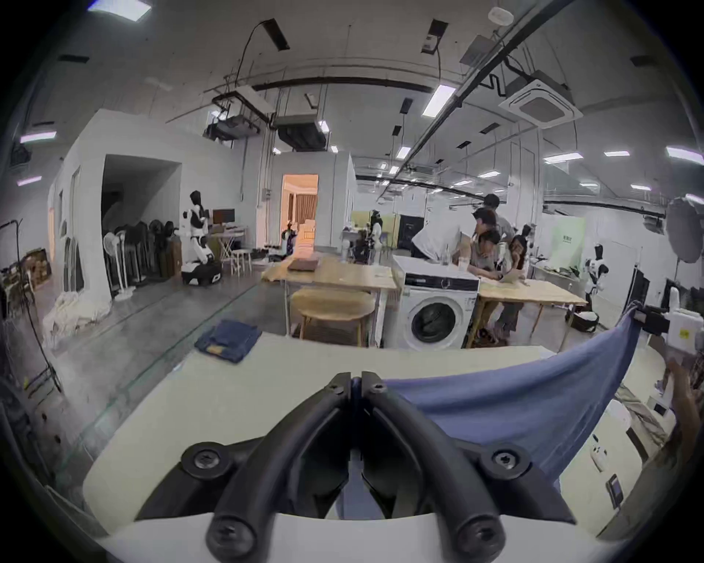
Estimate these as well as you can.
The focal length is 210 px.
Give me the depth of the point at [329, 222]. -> 5.98 metres
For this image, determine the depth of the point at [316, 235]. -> 6.10 metres
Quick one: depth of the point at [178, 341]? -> 1.57 metres
